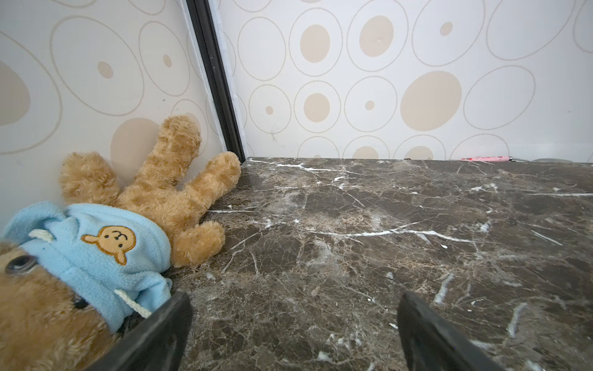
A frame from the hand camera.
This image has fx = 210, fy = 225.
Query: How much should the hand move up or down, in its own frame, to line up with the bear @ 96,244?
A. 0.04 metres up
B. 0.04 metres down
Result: B.
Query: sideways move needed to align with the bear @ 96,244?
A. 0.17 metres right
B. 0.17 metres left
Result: B.
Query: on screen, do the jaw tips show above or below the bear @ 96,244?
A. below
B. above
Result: A.
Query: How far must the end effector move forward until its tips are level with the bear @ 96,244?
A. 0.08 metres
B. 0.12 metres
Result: A.
